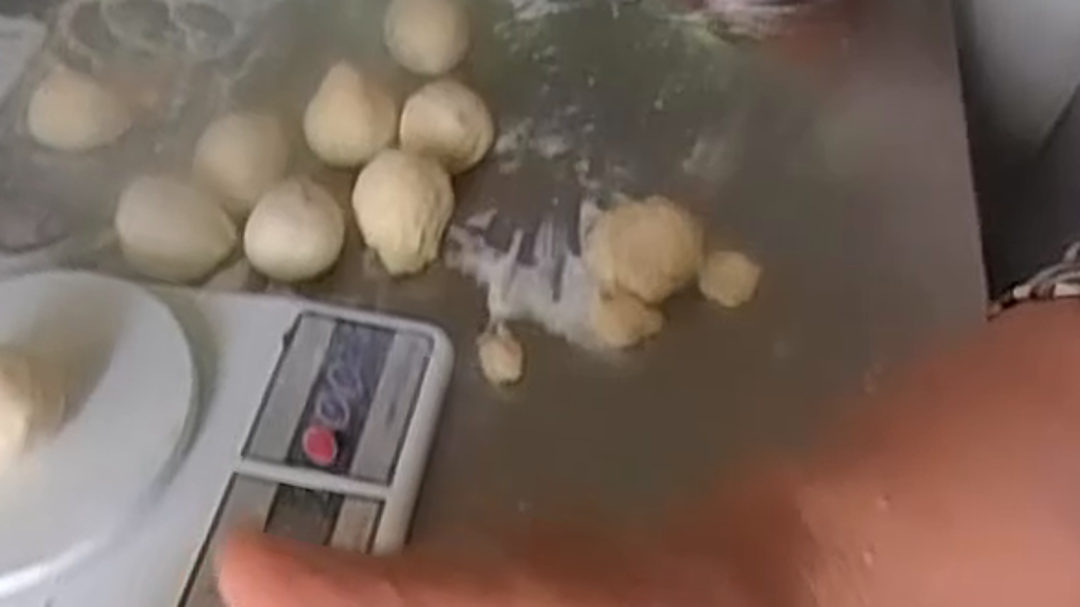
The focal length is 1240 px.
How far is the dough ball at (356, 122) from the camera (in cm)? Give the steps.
Edges: (347, 62), (347, 169)
Real size ≈ 5.0 cm
Size in the image = 169 − 62 = 107 px
Depth = focal length × real size ÷ size in the image = 1240 × 5.0 ÷ 107 = 57.9 cm
